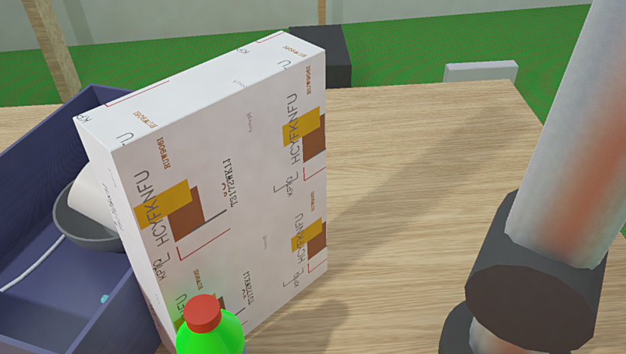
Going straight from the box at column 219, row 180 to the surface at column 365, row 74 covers 243 cm.
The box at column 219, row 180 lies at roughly 41 cm from the camera.
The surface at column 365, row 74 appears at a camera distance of 275 cm.
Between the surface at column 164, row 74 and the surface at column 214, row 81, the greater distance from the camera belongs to the surface at column 164, row 74.
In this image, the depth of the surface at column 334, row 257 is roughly 63 cm.
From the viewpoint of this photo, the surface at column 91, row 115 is 36 cm away.
